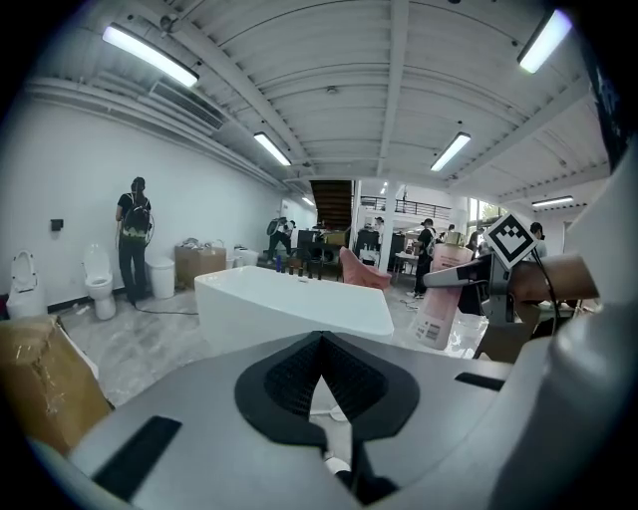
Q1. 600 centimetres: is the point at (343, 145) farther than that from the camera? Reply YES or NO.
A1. NO

